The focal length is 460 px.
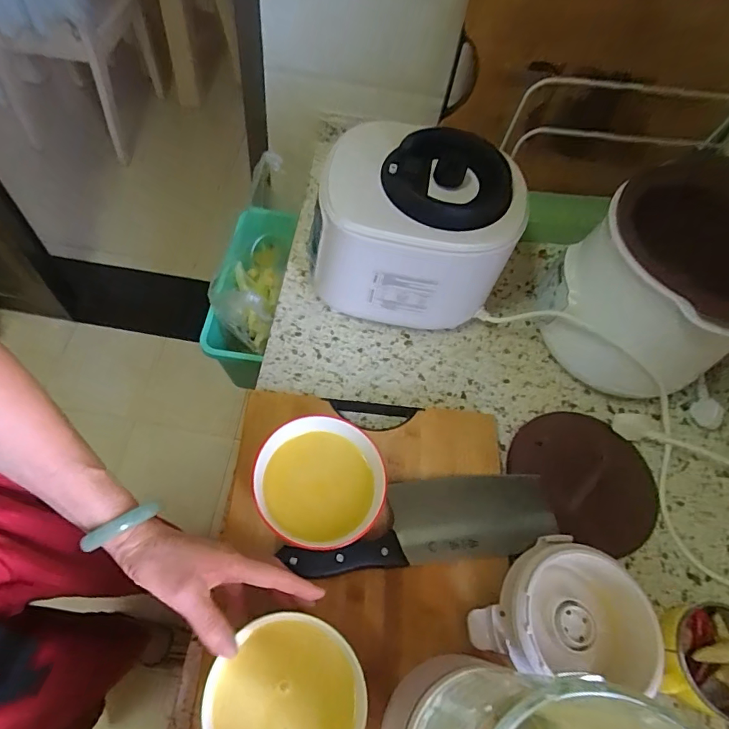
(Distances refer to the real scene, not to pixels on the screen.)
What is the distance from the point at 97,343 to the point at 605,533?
1389 millimetres

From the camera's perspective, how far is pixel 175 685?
1004 mm

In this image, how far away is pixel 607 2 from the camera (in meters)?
0.577

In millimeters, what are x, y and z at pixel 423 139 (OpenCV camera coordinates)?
(63, -253, 545)

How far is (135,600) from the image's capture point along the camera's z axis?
103.7 cm

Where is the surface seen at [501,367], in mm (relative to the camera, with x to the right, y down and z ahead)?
(175, 6, 626)

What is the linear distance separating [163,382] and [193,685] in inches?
41.56

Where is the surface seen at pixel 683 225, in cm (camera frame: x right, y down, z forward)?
(33.1, -14.4, 52.4)

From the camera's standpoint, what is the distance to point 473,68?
65.3 cm

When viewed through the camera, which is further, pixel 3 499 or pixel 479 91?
pixel 479 91

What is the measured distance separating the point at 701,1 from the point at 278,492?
72.0 cm

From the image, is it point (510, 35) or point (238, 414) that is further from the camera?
point (238, 414)

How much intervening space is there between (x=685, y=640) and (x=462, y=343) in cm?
38.3

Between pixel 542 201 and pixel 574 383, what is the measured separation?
308mm

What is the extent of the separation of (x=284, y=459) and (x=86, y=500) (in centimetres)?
17.6

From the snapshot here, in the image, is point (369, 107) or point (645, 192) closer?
point (645, 192)

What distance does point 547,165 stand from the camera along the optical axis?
74.9cm

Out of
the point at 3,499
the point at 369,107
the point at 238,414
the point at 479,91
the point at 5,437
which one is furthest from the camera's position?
the point at 238,414

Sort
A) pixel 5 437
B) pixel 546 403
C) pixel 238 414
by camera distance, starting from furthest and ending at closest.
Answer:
pixel 238 414 > pixel 546 403 > pixel 5 437

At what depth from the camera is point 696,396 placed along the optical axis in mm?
625

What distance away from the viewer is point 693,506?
56.7 centimetres

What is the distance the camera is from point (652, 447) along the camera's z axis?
23.35 inches

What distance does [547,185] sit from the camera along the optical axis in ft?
2.570
